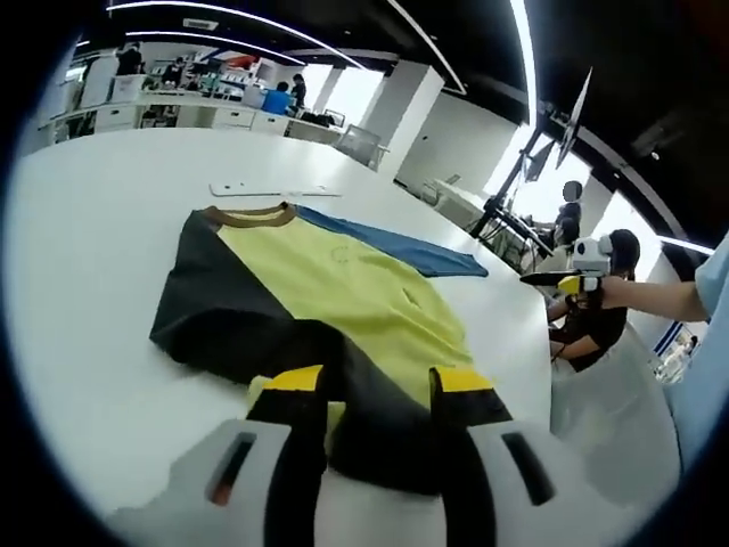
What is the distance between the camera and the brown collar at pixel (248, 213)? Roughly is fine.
12 in, roughly.

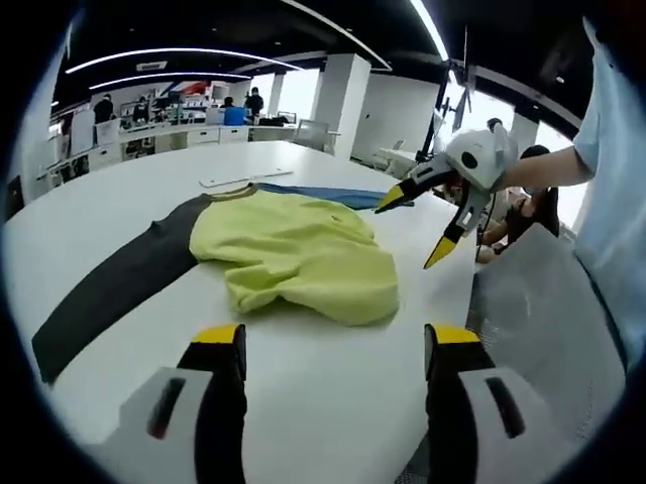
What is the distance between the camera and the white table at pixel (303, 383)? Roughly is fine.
6 in, roughly.

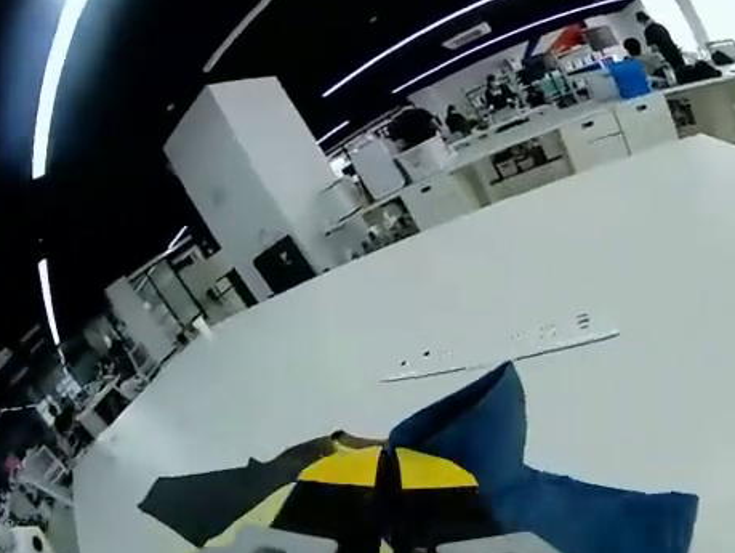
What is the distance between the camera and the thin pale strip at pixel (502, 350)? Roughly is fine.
13 in, roughly.

